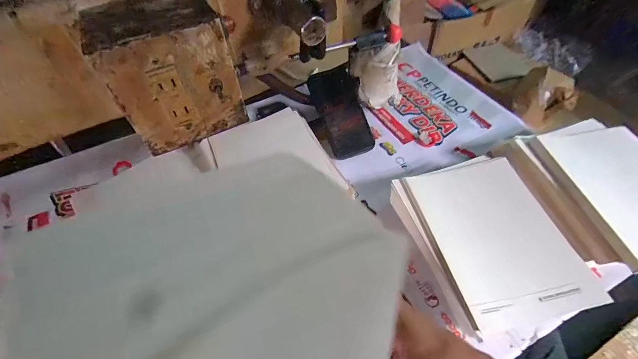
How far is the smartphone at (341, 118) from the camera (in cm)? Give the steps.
Opposite edges: (325, 71), (353, 157)
Physical span across the view ≈ 17.0 cm
Span in pixels = sqrt((353 - 325)^2 + (157 - 71)^2) = 90 px
Focal length ≈ 320 px
Depth = focal length * physical span / span in pixels = 320 * 17.0 / 90 = 60.4 cm
